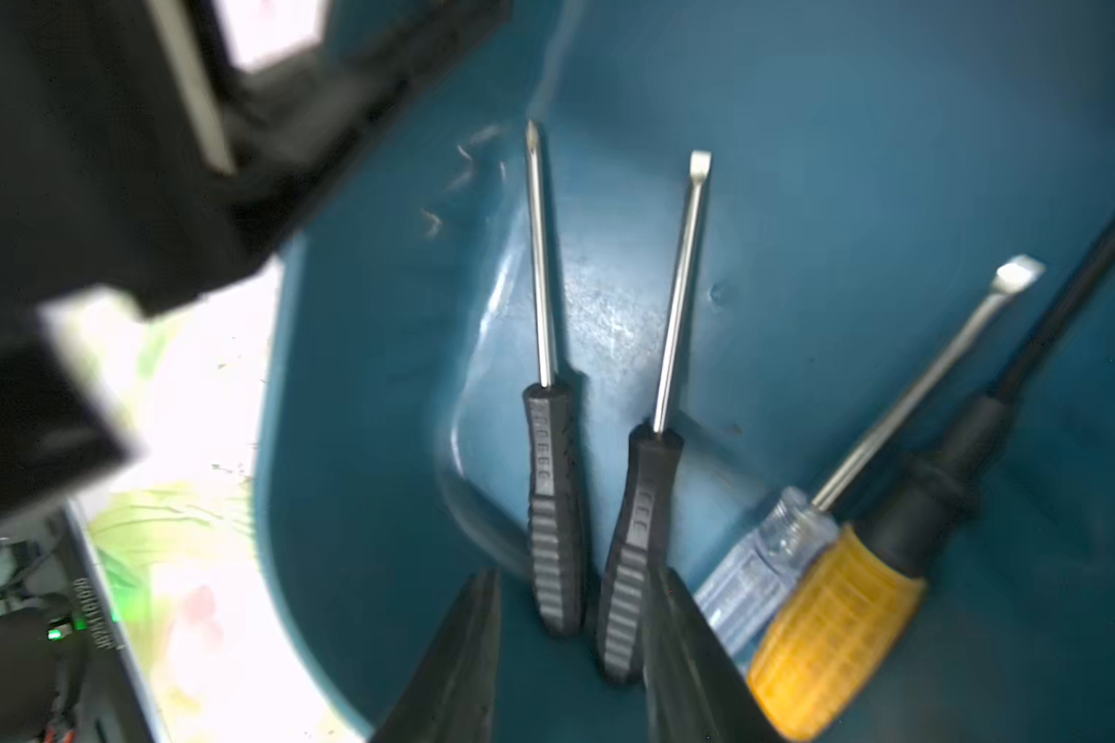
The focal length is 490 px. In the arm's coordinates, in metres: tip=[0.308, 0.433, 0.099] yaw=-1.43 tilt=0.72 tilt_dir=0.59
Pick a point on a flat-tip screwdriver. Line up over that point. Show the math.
Flat-tip screwdriver: at (637, 519)
Where the gripper would land: (623, 545)
Gap right in the picture ~ 0.005 m
Gap up in the picture ~ 0.007 m
Picture right, in the arm's axes = (cos(yaw), sin(yaw)) = (cos(-1.43), sin(-1.43)) = (0.140, -0.990)
Picture up, in the arm's axes = (-sin(yaw), cos(yaw)) = (0.990, 0.140)
Move = gap right * picture right + gap up * picture up = 0.005 * (0.140, -0.990) + 0.007 * (0.990, 0.140) = (0.008, -0.004) m
Goal = tip + move = (0.308, 0.433) + (0.008, -0.004) = (0.316, 0.429) m
Distance to move = sqrt(0.008**2 + (-0.004)**2) = 0.009 m
Lined up to begin with (within 0.02 m)? 0.009 < 0.02, so yes
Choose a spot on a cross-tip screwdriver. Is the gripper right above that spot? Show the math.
Cross-tip screwdriver: at (554, 495)
Where the gripper would land: (623, 545)
Gap right in the picture ~ -0.019 m
Gap up in the picture ~ 0.012 m
Picture right, in the arm's axes = (cos(yaw), sin(yaw)) = (cos(-1.43), sin(-1.43)) = (0.140, -0.990)
Picture up, in the arm's axes = (-sin(yaw), cos(yaw)) = (0.990, 0.140)
Move = gap right * picture right + gap up * picture up = -0.019 * (0.140, -0.990) + 0.012 * (0.990, 0.140) = (0.009, 0.020) m
Goal = tip + move = (0.308, 0.433) + (0.009, 0.020) = (0.317, 0.453) m
Distance to move = sqrt(0.009**2 + 0.020**2) = 0.022 m
Lined up (within 0.02 m)? 0.022 >= 0.02, so no
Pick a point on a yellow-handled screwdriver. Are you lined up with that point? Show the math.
Yellow-handled screwdriver: at (848, 608)
Where the gripper would land: (623, 545)
Gap right in the picture ~ 0.055 m
Gap up in the picture ~ -0.009 m
Picture right, in the arm's axes = (cos(yaw), sin(yaw)) = (cos(-1.43), sin(-1.43)) = (0.140, -0.990)
Picture up, in the arm's axes = (-sin(yaw), cos(yaw)) = (0.990, 0.140)
Move = gap right * picture right + gap up * picture up = 0.055 * (0.140, -0.990) + (-0.009) * (0.990, 0.140) = (-0.001, -0.056) m
Goal = tip + move = (0.308, 0.433) + (-0.001, -0.056) = (0.307, 0.377) m
Distance to move = sqrt((-0.001)**2 + (-0.056)**2) = 0.056 m
Lined up (within 0.02 m)? 0.056 >= 0.02, so no
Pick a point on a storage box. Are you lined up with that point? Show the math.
Storage box: at (855, 82)
Where the gripper would land: (623, 545)
Gap right in the picture ~ 0.062 m
Gap up in the picture ~ 0.104 m
Picture right, in the arm's axes = (cos(yaw), sin(yaw)) = (cos(-1.43), sin(-1.43)) = (0.140, -0.990)
Picture up, in the arm's axes = (-sin(yaw), cos(yaw)) = (0.990, 0.140)
Move = gap right * picture right + gap up * picture up = 0.062 * (0.140, -0.990) + 0.104 * (0.990, 0.140) = (0.112, -0.047) m
Goal = tip + move = (0.308, 0.433) + (0.112, -0.047) = (0.420, 0.386) m
Distance to move = sqrt(0.112**2 + (-0.047)**2) = 0.121 m
Lined up (within 0.02 m)? 0.121 >= 0.02, so no
